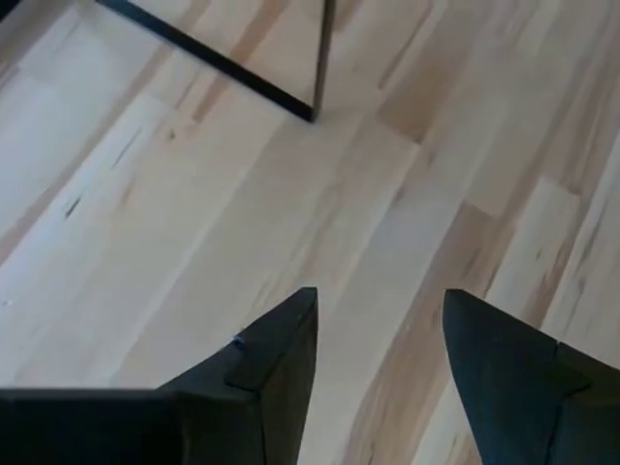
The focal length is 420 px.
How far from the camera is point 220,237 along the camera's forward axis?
272mm

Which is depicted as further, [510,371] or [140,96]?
[140,96]

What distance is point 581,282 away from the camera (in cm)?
28.3

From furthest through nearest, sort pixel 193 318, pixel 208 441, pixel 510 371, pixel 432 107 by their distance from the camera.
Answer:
1. pixel 432 107
2. pixel 193 318
3. pixel 510 371
4. pixel 208 441

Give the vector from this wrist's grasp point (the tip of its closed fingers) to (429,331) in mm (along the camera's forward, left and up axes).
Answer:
(161, -58, -45)

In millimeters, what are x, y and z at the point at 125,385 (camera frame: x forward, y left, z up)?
(250, 106, -88)

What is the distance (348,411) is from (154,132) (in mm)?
217

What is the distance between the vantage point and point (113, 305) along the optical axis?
0.259m

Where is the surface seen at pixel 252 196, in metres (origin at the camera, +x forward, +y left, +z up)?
(0.279, 0.037, 0.023)

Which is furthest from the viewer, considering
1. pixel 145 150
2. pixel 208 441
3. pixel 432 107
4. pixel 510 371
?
pixel 432 107

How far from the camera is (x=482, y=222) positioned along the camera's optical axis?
28.7 centimetres

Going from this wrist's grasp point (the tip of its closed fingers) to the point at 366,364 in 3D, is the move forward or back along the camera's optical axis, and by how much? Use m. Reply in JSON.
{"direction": "forward", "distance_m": 0.154}

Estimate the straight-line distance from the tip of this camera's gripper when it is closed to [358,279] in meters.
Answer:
0.166

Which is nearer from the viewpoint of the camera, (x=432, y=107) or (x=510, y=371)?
(x=510, y=371)

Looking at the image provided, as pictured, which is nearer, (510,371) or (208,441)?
(208,441)

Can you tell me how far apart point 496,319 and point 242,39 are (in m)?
0.284

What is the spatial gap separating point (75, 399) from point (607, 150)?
0.380 metres

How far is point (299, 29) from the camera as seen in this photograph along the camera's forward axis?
309mm

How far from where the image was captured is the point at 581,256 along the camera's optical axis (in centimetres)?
28.7

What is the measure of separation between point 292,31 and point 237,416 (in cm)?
30.9

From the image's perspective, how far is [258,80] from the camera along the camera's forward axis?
29.6cm

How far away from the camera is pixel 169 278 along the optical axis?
0.868 feet

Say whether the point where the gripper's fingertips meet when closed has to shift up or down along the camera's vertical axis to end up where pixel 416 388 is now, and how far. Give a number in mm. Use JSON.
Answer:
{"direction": "down", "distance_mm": 79}

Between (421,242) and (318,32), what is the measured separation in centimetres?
17.2

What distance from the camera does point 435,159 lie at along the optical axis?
0.967ft

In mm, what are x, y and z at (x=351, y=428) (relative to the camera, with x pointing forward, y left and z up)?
(253, -26, -120)

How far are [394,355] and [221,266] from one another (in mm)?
124
